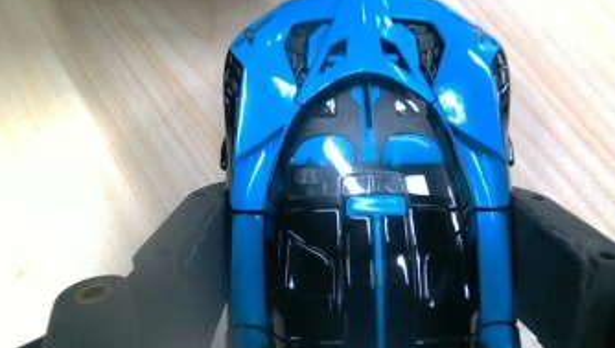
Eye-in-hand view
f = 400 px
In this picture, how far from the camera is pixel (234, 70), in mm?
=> 86 millimetres
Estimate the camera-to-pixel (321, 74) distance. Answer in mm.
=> 81 millimetres
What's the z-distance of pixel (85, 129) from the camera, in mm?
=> 137 millimetres
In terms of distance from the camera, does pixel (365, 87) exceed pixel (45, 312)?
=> no
